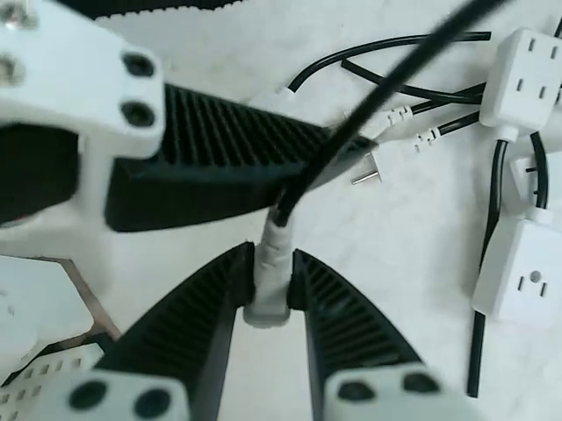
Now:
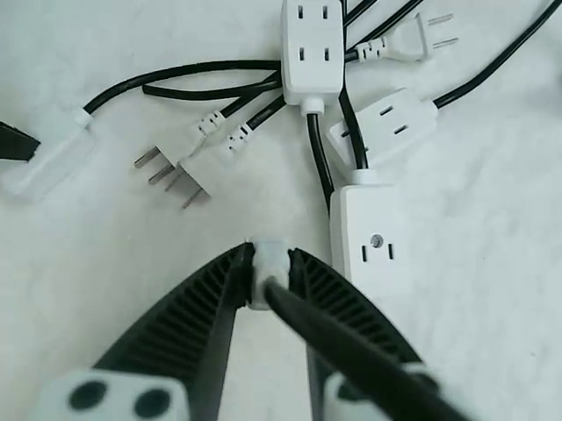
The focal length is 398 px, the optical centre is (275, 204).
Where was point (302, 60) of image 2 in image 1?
[518, 90]
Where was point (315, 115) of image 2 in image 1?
[505, 142]
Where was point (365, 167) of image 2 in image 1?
[543, 206]
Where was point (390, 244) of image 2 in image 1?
[544, 283]
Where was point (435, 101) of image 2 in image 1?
out of view
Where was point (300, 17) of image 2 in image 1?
[530, 51]
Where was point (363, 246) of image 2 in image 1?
[522, 276]
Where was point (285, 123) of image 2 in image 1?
[465, 137]
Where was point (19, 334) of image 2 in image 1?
[180, 241]
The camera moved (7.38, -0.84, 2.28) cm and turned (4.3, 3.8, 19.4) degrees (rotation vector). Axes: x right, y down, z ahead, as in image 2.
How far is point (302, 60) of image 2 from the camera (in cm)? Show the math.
In image 1: (518, 90)
Lens distortion: small
Without the rotation = (518, 90) rotated by (-4.3, -3.8, -19.4) degrees = (435, 59)
Disparity in x = 435 − 302 = 133 px
Pixels from centre = 435 − 275 = 160 px
Depth = (focal length × move right − pixels from centre × move ahead) / disparity = (398 × 7.38 − 160 × 2.28) / 133 = (2937.24 − 364.8) / 133 = 2572.44 / 133 = 19.3 cm
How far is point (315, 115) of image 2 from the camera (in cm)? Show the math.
In image 1: (505, 142)
Lens distortion: small
Without the rotation = (505, 142) rotated by (-4.3, -3.8, -19.4) degrees = (442, 108)
Disparity in x = 442 − 315 = 127 px
Pixels from centre = 442 − 275 = 167 px
Depth = (focal length × move right − pixels from centre × move ahead) / disparity = (398 × 7.38 − 167 × 2.28) / 127 = (2937.24 − 380.76) / 127 = 2556.48 / 127 = 20.1 cm
